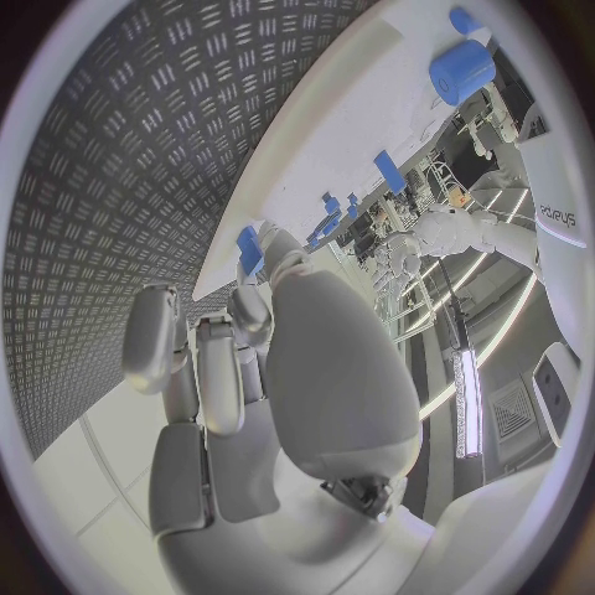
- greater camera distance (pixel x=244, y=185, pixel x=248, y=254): pixel x=248, y=254
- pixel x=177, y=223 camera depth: 78 millimeters
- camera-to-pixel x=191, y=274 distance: 133 millimeters
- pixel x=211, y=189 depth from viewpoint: 77 millimeters
